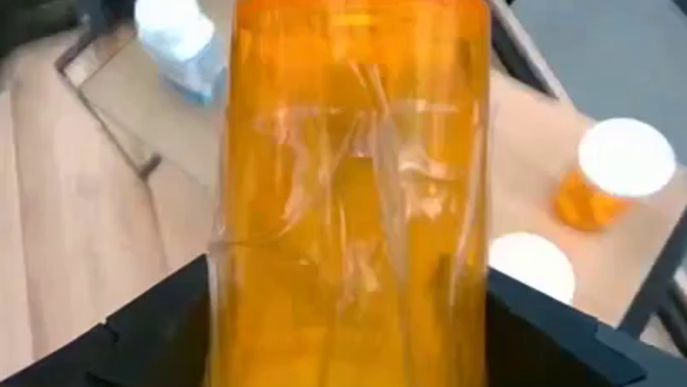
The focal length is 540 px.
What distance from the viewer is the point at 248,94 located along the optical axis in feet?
0.286

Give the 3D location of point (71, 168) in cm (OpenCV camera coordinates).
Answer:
(-29.2, -2.7, 55.4)

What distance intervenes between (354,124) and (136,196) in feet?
1.656

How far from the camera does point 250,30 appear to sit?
0.088 m

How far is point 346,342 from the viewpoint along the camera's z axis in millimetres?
79

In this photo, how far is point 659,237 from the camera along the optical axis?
351 millimetres

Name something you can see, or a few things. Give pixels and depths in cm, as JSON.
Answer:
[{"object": "orange bottle", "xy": [357, 210], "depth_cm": 8.0}]

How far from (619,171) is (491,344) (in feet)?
0.803

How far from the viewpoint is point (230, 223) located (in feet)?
0.287

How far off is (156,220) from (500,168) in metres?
0.330

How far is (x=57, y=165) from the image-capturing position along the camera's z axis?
1.823 feet

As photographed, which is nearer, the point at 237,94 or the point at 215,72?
the point at 237,94

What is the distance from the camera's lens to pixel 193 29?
0.336m

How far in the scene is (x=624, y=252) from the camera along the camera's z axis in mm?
349

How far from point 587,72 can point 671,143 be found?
284 millimetres

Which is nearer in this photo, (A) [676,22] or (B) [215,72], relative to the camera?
(B) [215,72]

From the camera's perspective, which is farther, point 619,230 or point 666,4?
point 666,4

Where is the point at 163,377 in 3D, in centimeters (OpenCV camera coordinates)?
(-2.3, 2.4, 6.8)
